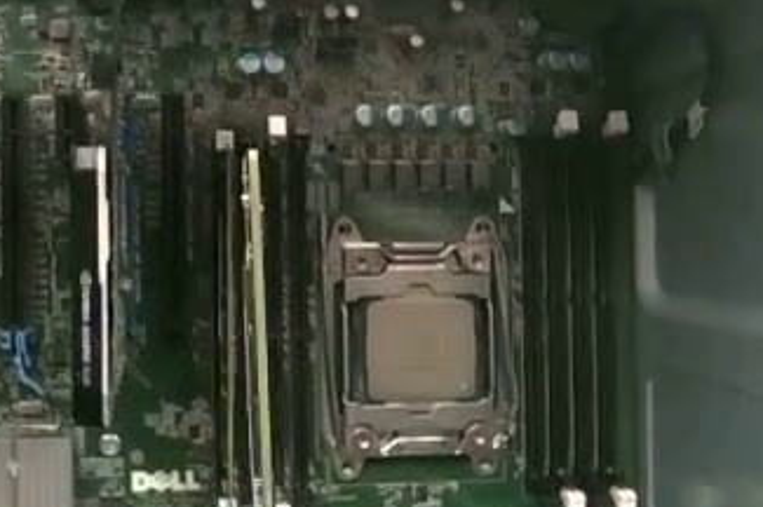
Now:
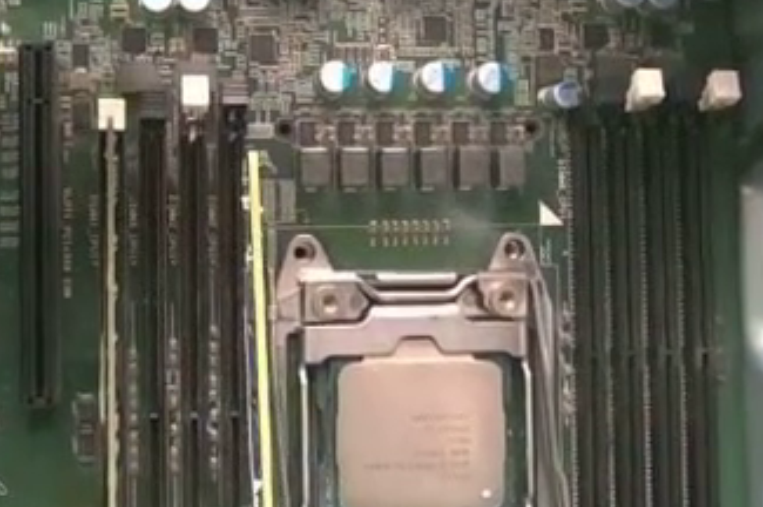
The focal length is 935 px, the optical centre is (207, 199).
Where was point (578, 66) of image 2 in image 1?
[525, 107]
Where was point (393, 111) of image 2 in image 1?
[402, 137]
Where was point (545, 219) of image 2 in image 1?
[503, 208]
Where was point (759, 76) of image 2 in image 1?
[642, 114]
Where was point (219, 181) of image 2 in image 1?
[290, 183]
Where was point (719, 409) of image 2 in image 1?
[618, 334]
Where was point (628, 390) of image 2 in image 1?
[557, 321]
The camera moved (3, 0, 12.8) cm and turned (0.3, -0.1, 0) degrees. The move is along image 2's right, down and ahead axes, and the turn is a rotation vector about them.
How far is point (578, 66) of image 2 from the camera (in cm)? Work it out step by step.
Match in image 1: (525, 107)
Lens distortion: small
Corrected for the turn = (525, 107) rotated by (-0.3, 0.1, 0) degrees = (527, 112)
Parallax in x = 527 − 578 = -51 px
Pixels from centre = 527 − 207 = 320 px
Depth = (focal length × move right − pixels from centre × move ahead) / parallax = (935 × 3 − 320 × 12.8) / (-51) = (2805 − 4096) / (-51) = -1291 / (-51) = 25.3 cm
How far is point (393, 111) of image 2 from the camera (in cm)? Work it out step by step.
Match in image 1: (402, 137)
Lens distortion: small
Corrected for the turn = (402, 137) rotated by (-0.3, 0.1, 0) degrees = (404, 142)
Parallax in y = 142 − 111 = 31 px
Pixels from centre = 142 − 199 = -57 px
Depth = (focal length × move down − pixels from centre × move ahead) / parallax = (935 × 0 − (-57) × 12.8) / 31 = (0 − (-729.6)) / 31 = 729.6 / 31 = 23.5 cm
